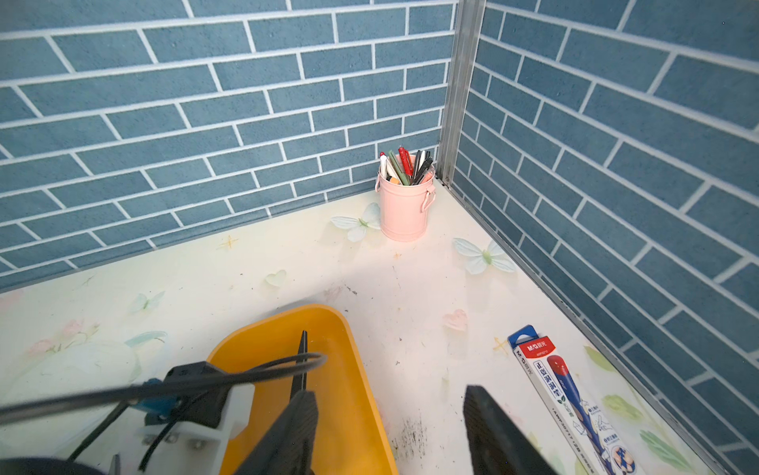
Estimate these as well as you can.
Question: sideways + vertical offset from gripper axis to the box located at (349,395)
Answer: Left 4.3 cm, down 21.6 cm.

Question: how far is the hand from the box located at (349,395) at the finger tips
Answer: 27.0 cm.

